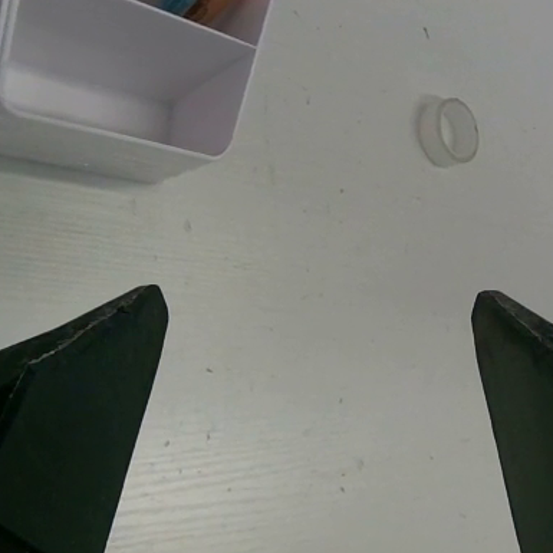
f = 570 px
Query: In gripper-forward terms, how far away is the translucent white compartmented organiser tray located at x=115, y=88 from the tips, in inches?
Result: Approx. 6.3 inches.
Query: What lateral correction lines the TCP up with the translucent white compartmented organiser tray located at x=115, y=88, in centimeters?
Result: 10.9 centimeters to the left or so.
